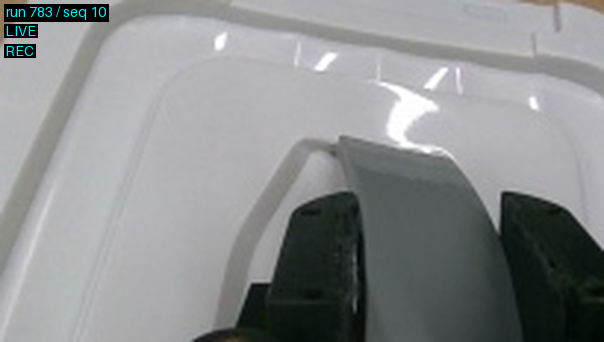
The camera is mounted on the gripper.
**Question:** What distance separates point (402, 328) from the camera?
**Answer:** The depth of point (402, 328) is 8.0 cm.

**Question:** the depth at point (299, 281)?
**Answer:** In camera coordinates, point (299, 281) has a depth of 7.6 cm.

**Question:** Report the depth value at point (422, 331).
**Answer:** From the look of it, point (422, 331) is 8.0 cm from the camera.

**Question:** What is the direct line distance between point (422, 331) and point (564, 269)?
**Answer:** The direct distance between point (422, 331) and point (564, 269) works out to 1.9 cm.

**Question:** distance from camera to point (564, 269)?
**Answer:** From the look of it, point (564, 269) is 7.5 cm from the camera.

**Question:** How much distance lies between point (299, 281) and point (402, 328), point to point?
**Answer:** distance from point (299, 281) to point (402, 328) is roughly 1.5 cm

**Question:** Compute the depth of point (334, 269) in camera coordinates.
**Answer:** In this image, the depth of point (334, 269) is roughly 7.9 cm.

